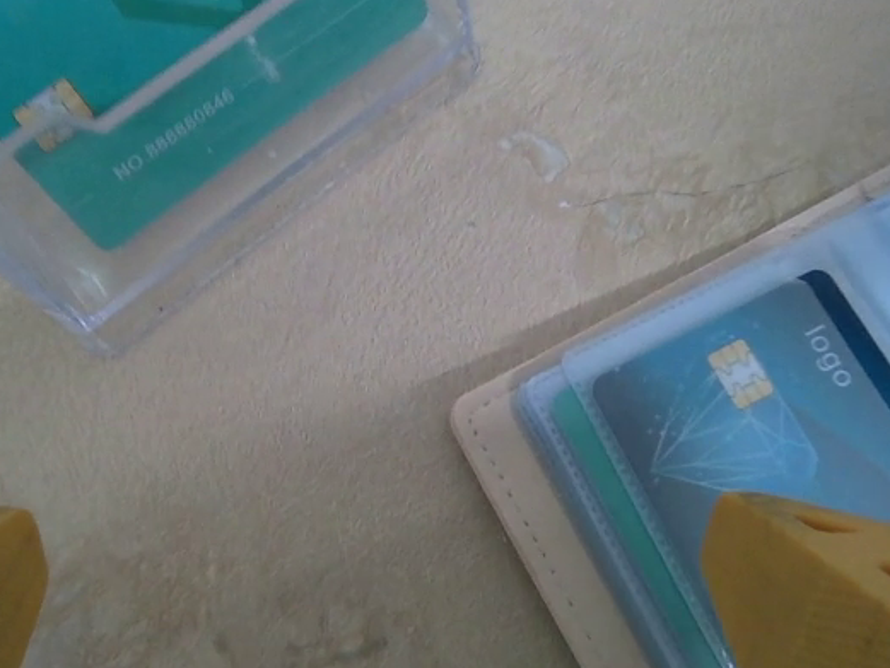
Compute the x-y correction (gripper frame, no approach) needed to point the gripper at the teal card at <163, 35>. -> left 3.6 centimetres / up 6.0 centimetres
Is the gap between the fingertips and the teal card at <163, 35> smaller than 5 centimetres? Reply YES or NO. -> NO
